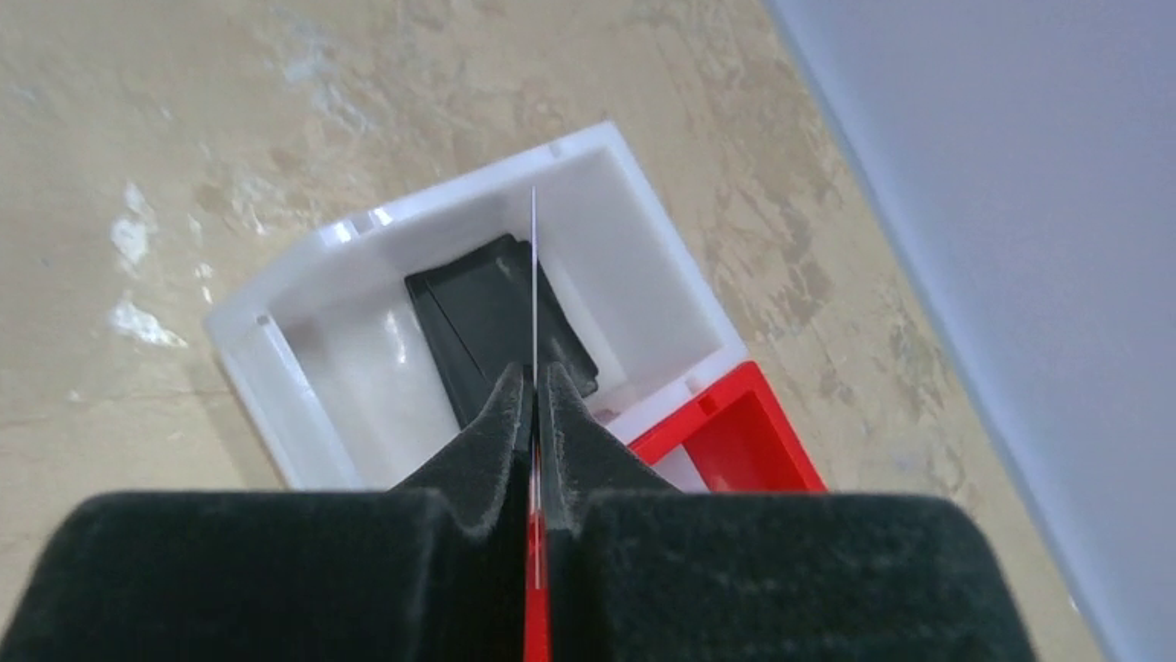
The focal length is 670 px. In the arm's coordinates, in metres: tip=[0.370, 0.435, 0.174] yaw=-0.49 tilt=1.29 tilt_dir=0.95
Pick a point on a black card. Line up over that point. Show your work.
Black card: pixel (485, 313)
Going straight down, the gripper lands at: (384, 461)
Gap right in the picture ~ 0.039 m
Gap up in the picture ~ 0.071 m
Picture right, in the arm's axes = (cos(yaw), sin(yaw)) = (cos(-0.49), sin(-0.49)) = (0.882, -0.471)
Picture up, in the arm's axes = (-sin(yaw), cos(yaw)) = (0.471, 0.882)
Move = gap right * picture right + gap up * picture up = 0.039 * (0.882, -0.471) + 0.071 * (0.471, 0.882) = (0.068, 0.044) m
New position = tip + move = (0.370, 0.435) + (0.068, 0.044) = (0.438, 0.479) m
Length of the move = sqrt(0.068**2 + 0.044**2) = 0.081 m
Lined up before the move (within 0.02 m)? 0.081 >= 0.02, so no
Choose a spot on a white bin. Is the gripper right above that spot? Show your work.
White bin: pixel (272, 389)
Going straight down, the gripper lands at: (384, 461)
Gap right in the picture ~ -0.051 m
Gap up in the picture ~ 0.018 m
Picture right, in the arm's axes = (cos(yaw), sin(yaw)) = (cos(-0.49), sin(-0.49)) = (0.882, -0.471)
Picture up, in the arm's axes = (-sin(yaw), cos(yaw)) = (0.471, 0.882)
Move = gap right * picture right + gap up * picture up = -0.051 * (0.882, -0.471) + 0.018 * (0.471, 0.882) = (-0.037, 0.040) m
New position = tip + move = (0.370, 0.435) + (-0.037, 0.040) = (0.333, 0.475) m
Length of the move = sqrt((-0.037)**2 + 0.040**2) = 0.054 m
Lined up (within 0.02 m)? 0.054 >= 0.02, so no
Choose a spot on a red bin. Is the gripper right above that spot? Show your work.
Red bin: pixel (737, 430)
Going straight down, the gripper lands at: (384, 461)
Gap right in the picture ~ 0.141 m
Gap up in the picture ~ 0.014 m
Picture right, in the arm's axes = (cos(yaw), sin(yaw)) = (cos(-0.49), sin(-0.49)) = (0.882, -0.471)
Picture up, in the arm's axes = (-sin(yaw), cos(yaw)) = (0.471, 0.882)
Move = gap right * picture right + gap up * picture up = 0.141 * (0.882, -0.471) + 0.014 * (0.471, 0.882) = (0.131, -0.054) m
New position = tip + move = (0.370, 0.435) + (0.131, -0.054) = (0.501, 0.381) m
Length of the move = sqrt(0.131**2 + (-0.054)**2) = 0.142 m
Lined up (within 0.02 m)? 0.142 >= 0.02, so no
